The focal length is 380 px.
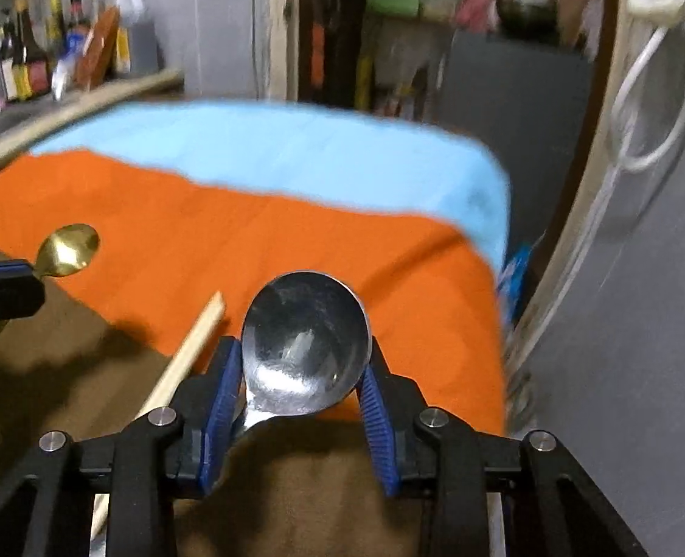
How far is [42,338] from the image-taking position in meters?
0.150

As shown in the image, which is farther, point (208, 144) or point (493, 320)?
point (208, 144)

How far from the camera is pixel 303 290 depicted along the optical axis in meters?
0.116

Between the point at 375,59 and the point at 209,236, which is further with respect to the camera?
the point at 375,59

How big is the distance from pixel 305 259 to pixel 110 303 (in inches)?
4.59

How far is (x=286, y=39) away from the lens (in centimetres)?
63.7

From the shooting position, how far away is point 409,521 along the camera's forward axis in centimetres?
12.0

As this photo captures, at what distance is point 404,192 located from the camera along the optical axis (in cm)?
28.1

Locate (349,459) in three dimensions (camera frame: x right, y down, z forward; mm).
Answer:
(5, 72, 137)

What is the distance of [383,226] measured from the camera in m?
0.248

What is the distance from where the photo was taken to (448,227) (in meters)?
0.254

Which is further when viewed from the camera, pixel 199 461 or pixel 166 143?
pixel 166 143

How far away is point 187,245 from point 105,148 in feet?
0.672

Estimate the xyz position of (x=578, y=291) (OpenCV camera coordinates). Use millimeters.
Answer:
(595, 43, 805)

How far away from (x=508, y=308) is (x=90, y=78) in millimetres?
1234

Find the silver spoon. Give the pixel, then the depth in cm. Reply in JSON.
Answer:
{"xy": [306, 343], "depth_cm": 11.1}

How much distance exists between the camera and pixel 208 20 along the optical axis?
2.004ft

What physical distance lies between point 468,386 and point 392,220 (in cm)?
12.6
